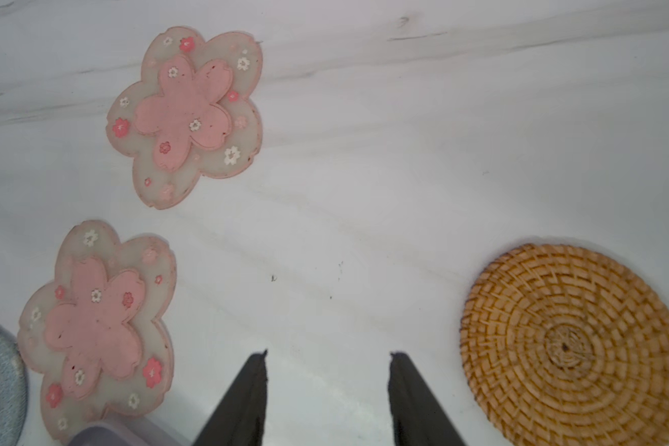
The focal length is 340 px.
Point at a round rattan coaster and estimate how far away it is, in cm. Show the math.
Pixel: (576, 366)
Edge pixels: (517, 445), (632, 272)
Apparent size = √((632 − 517)² + (445 − 272)²) = 208 px
Physical size ≈ 10.6 cm
Depth = focal length × physical size / apparent size = 340 × 10.6 / 208 = 17.3 cm
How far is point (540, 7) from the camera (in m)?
0.230
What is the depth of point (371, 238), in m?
0.227
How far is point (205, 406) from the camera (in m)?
0.234
